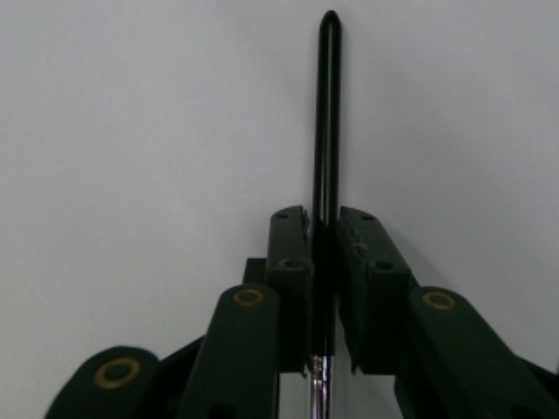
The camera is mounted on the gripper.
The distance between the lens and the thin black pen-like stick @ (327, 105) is 11.7 cm.
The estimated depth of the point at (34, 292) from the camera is 11.4 cm.
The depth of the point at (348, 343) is 8.0 cm.
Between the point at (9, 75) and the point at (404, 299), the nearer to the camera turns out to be the point at (404, 299).
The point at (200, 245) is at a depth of 11.5 cm.
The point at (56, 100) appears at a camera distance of 12.3 cm.
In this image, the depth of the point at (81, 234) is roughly 11.6 cm.
